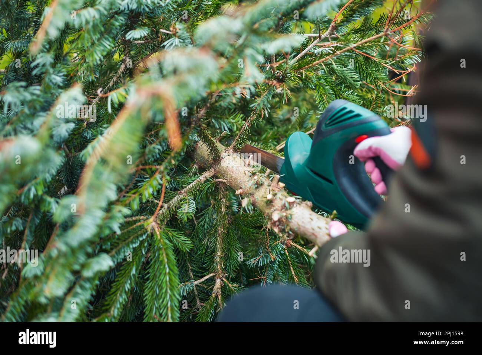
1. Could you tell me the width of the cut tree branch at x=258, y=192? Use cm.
I'd put it at 6.1 centimetres.
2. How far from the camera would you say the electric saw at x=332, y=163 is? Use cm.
I'd say 75.5 centimetres.
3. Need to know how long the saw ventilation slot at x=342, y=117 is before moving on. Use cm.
I'd put the saw ventilation slot at x=342, y=117 at 6.5 centimetres.
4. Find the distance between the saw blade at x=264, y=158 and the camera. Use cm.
Close to 92.2 centimetres.
